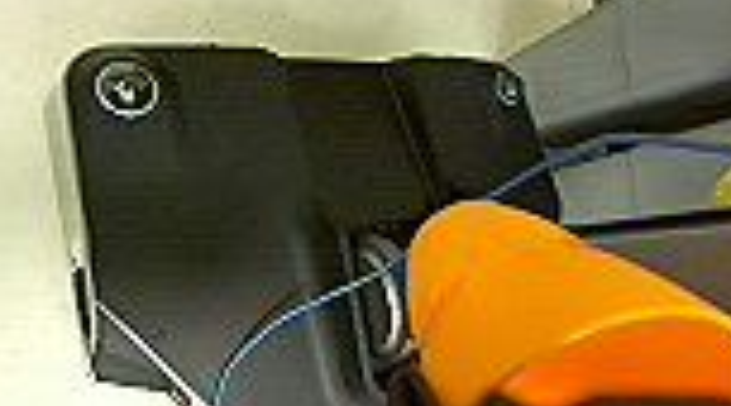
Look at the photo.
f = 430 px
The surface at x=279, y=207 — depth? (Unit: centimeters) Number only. 44.7
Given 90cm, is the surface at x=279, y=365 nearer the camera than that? yes
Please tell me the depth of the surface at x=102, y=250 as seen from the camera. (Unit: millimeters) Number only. 374
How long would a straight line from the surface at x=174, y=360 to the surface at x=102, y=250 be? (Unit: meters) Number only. 0.115
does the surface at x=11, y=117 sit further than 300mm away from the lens yes
